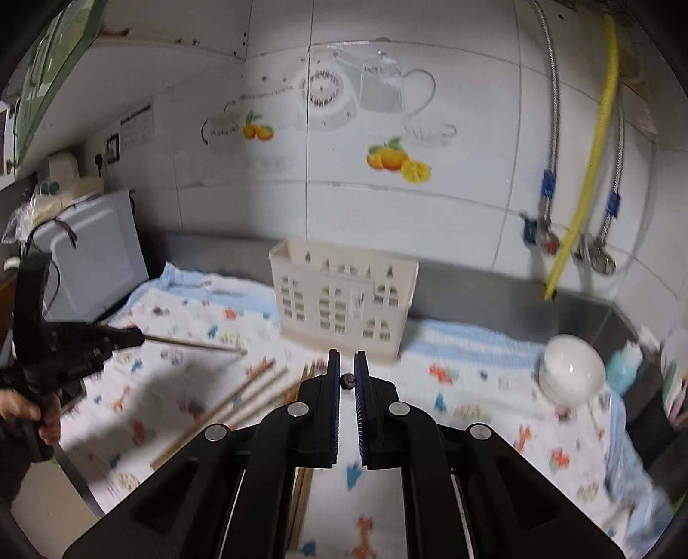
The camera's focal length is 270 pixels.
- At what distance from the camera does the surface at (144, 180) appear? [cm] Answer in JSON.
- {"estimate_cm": 49.0}
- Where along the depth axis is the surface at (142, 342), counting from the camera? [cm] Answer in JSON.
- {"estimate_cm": 21.8}
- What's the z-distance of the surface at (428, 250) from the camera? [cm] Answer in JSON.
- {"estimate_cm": 41.9}
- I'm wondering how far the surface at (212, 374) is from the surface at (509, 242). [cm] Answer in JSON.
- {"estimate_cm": 50.6}
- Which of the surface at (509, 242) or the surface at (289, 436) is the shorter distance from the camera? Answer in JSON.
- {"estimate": "surface at (289, 436)"}
